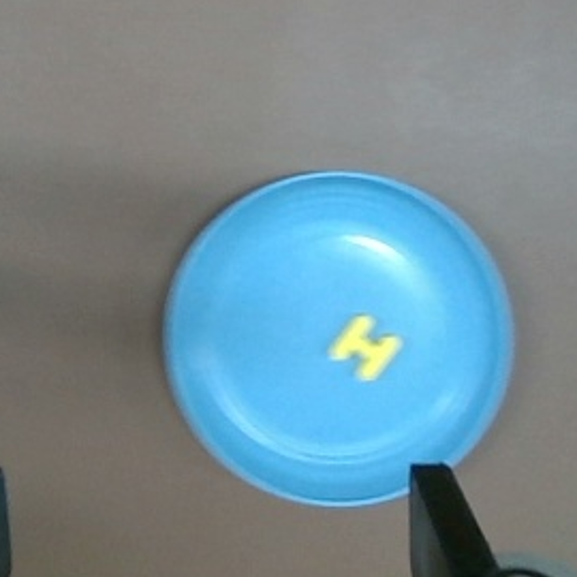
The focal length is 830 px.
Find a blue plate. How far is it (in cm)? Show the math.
Position in the image: (340, 334)
Edges: (165, 339), (511, 339)
Size in the image = 511 − 165 = 346 px
Real size ≈ 20.0 cm
Distance = focal length × real size ÷ size in the image = 830 × 20.0 ÷ 346 = 48.0 cm
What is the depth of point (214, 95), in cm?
50.1
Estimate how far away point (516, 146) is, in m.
0.491
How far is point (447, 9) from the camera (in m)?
0.490
